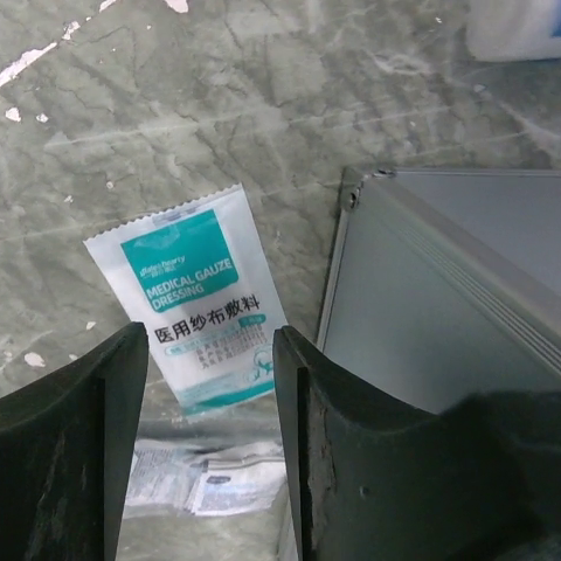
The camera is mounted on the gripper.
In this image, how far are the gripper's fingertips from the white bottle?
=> Approximately 11.9 centimetres.
